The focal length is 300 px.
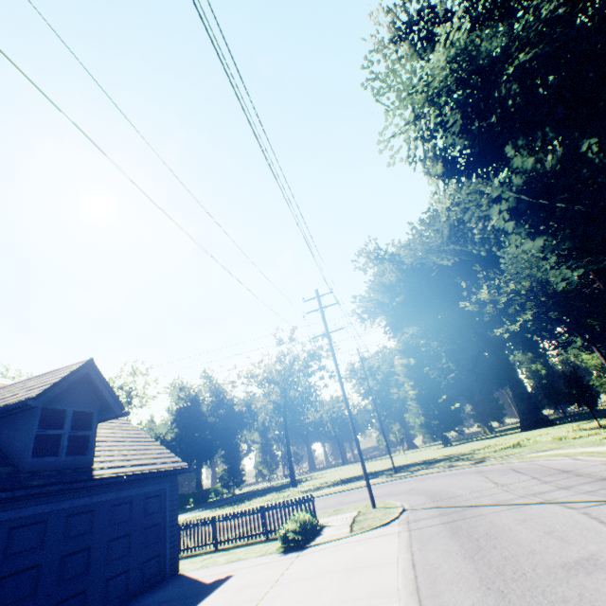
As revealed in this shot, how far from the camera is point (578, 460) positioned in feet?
46.9

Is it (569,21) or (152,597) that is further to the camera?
(569,21)

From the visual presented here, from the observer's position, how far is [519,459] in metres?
18.0

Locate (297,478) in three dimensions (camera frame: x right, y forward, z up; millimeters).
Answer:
(-1135, 66062, -38296)

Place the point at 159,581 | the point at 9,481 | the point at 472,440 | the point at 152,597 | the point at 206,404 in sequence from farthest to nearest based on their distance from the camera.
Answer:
the point at 206,404
the point at 472,440
the point at 159,581
the point at 152,597
the point at 9,481

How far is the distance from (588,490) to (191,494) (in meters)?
65.4

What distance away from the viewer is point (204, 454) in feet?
195

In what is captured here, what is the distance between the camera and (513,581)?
5258 mm

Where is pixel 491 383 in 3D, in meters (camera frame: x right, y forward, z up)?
(42.24, 67.75, -17.89)

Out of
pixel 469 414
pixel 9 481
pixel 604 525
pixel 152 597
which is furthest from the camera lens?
pixel 469 414

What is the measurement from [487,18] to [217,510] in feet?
160

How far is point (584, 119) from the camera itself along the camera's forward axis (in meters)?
15.8

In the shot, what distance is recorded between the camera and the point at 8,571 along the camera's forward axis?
22.3 feet

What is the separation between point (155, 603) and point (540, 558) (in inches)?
384

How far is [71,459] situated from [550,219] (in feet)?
85.1

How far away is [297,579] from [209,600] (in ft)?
7.67

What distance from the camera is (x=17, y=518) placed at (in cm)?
724

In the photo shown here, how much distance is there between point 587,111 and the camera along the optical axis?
52.7 feet

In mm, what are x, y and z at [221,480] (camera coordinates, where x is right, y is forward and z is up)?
(-17553, 64938, -38049)

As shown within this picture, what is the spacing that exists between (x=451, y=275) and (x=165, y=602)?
149 ft

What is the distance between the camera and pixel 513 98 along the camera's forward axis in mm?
18188

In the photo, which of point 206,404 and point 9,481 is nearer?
point 9,481
